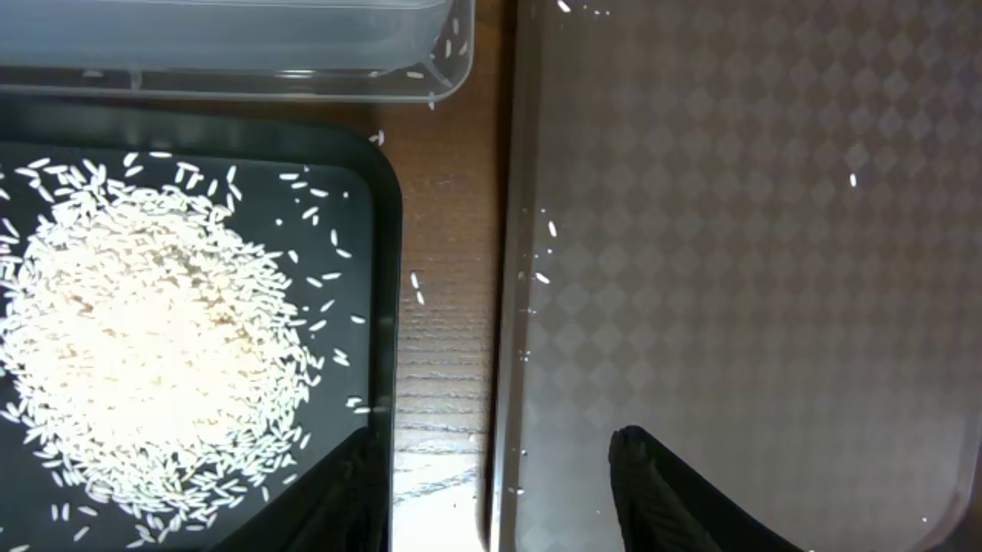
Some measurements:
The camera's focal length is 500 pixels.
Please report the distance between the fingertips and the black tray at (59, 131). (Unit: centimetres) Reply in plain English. From the fingertips, the distance to the black tray at (59, 131) comes to 19.0 cm.
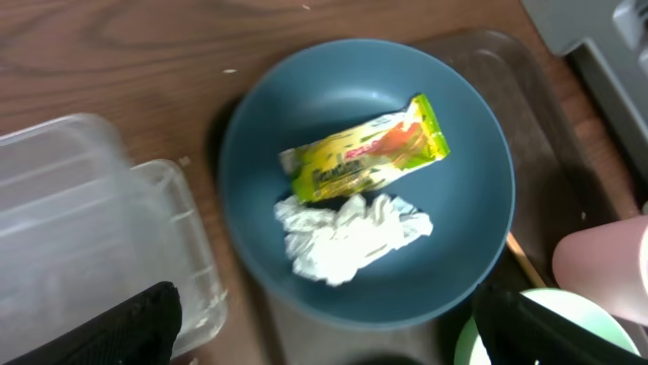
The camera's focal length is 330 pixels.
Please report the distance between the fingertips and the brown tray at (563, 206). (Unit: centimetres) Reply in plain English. From the fingertips, the distance to the brown tray at (563, 206) comes to 27.9 cm.
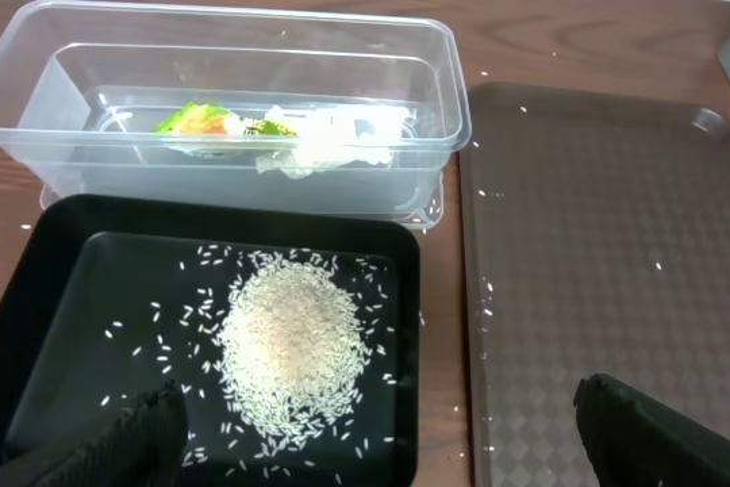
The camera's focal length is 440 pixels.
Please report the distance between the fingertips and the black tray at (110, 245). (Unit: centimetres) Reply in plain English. From the fingertips, the distance to the black tray at (110, 245) comes to 32.8 cm.
